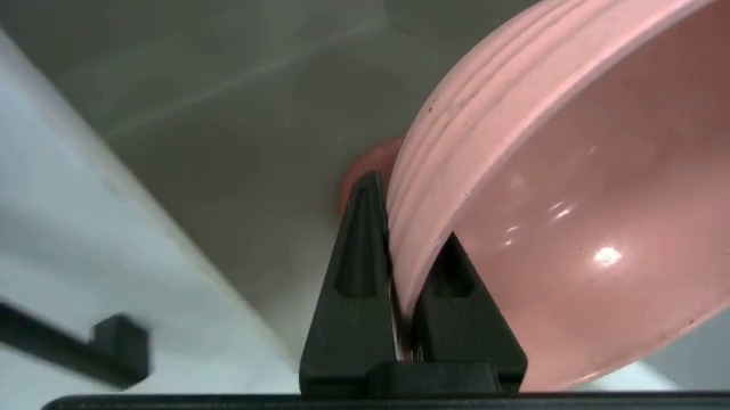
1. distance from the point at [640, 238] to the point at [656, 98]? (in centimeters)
5.7cm
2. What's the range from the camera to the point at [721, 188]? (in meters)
0.132m
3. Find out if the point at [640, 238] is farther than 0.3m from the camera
no
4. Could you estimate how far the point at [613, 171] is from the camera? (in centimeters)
14.1cm
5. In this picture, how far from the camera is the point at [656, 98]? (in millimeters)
123mm
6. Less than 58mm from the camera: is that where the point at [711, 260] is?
no
